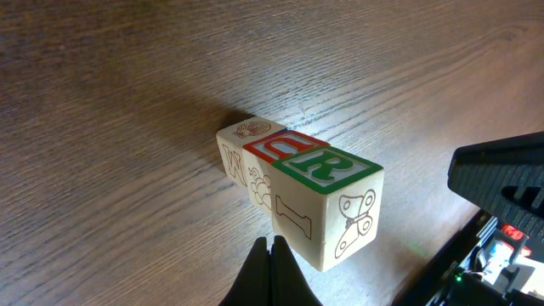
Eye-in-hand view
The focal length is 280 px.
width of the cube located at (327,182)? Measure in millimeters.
42 mm
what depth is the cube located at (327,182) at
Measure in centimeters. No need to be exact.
9 cm
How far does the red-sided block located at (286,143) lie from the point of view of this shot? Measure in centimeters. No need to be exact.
12 cm
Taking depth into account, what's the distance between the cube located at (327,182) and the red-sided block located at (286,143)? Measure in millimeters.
38 mm
